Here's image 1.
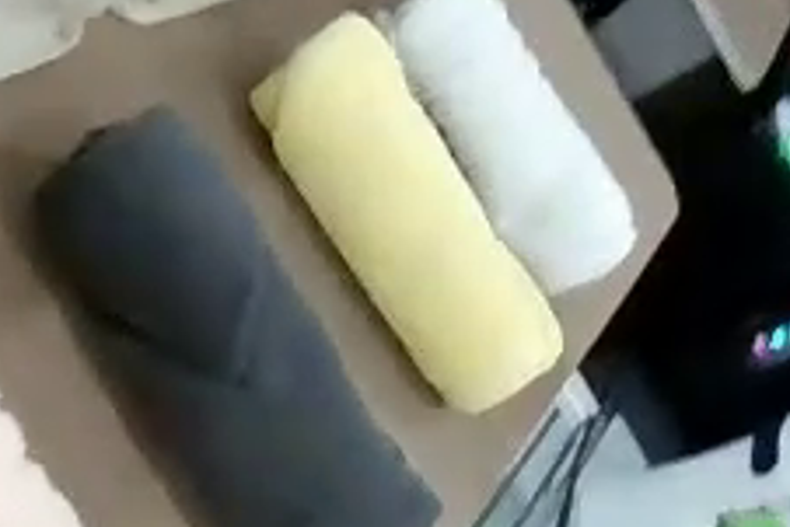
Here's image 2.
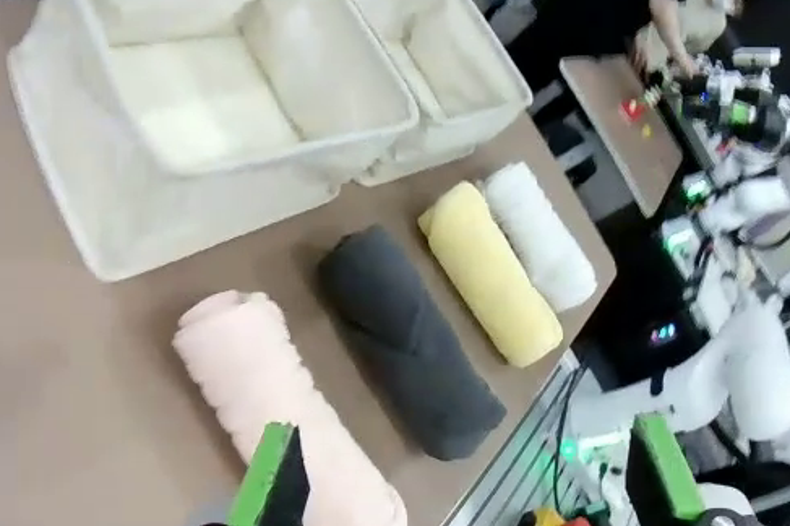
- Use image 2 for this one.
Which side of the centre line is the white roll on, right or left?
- Right
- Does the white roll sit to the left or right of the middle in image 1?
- Right
